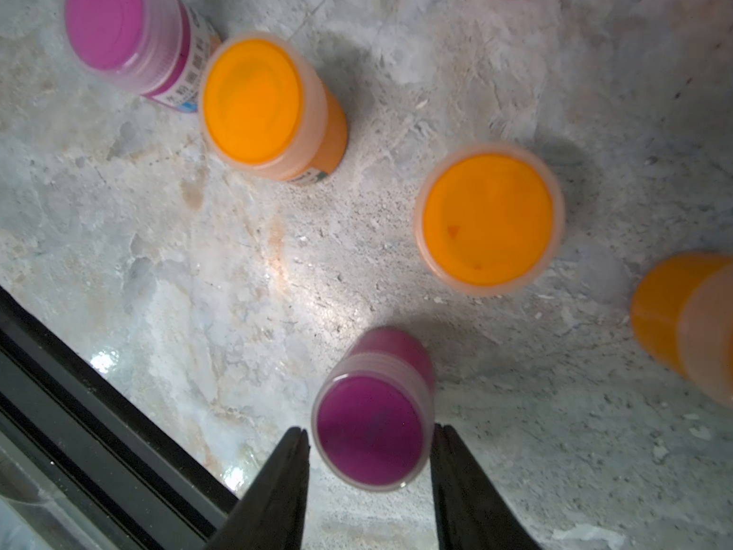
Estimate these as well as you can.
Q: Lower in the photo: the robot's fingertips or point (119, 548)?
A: point (119, 548)
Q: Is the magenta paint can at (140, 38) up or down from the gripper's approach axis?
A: up
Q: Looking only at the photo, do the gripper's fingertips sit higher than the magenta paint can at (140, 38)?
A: no
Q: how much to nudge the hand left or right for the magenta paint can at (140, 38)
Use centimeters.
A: left 6.4 centimeters
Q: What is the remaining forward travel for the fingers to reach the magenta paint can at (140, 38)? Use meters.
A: about 0.044 meters
